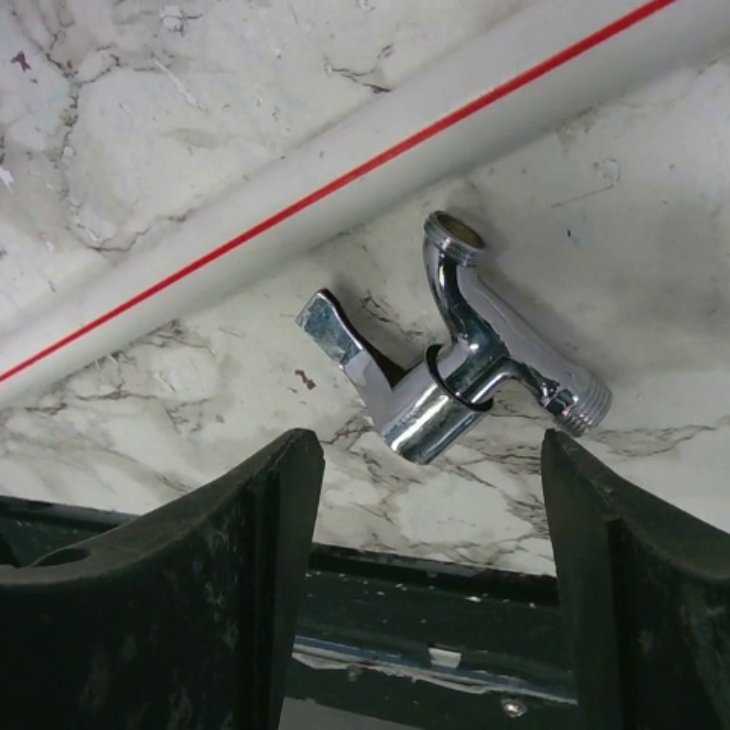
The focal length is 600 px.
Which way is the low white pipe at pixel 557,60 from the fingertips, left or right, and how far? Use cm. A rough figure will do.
3 centimetres right
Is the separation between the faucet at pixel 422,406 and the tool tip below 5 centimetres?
Yep
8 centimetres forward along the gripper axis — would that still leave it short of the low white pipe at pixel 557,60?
Nope
